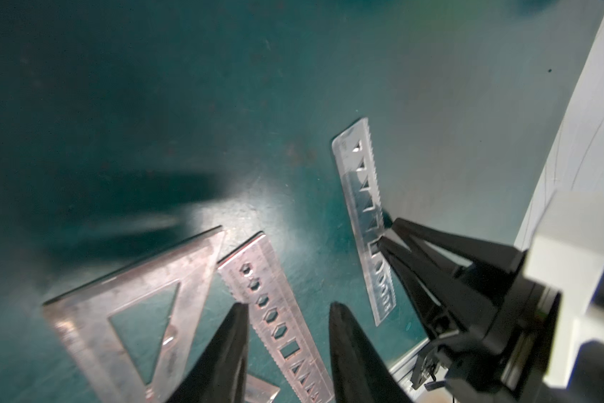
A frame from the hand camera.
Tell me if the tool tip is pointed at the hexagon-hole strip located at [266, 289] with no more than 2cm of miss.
No
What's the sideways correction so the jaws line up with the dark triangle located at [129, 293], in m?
0.069m left
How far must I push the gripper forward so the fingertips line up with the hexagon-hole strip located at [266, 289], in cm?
Approx. 4.1cm
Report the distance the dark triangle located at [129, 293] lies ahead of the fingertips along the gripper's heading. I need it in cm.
Approx. 0.9cm
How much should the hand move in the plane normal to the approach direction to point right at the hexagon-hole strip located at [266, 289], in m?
0.015m left; 0.033m down
